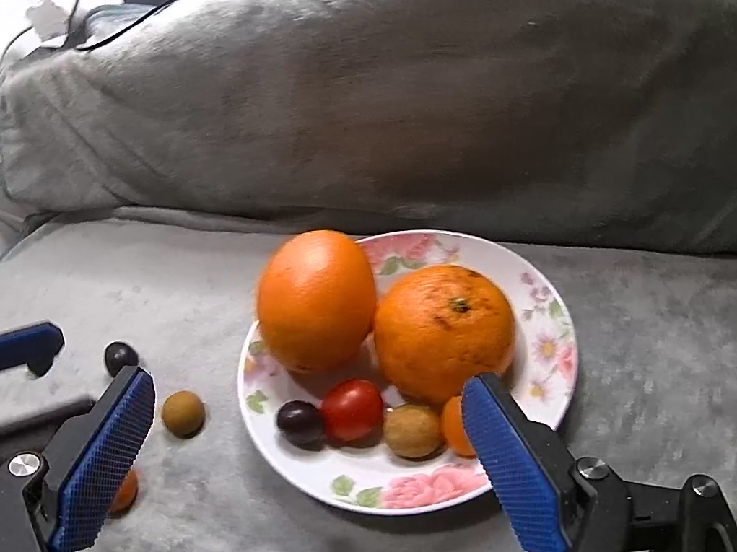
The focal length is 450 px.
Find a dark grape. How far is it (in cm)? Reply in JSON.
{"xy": [300, 425], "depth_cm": 19.9}
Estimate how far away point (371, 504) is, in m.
0.167
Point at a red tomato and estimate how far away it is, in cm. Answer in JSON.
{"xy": [353, 410], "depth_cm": 20.7}
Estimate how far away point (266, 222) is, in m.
0.391
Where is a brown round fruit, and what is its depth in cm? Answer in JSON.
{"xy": [183, 414], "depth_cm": 24.2}
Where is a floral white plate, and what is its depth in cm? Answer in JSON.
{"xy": [555, 299], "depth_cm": 21.6}
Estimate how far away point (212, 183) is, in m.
0.371
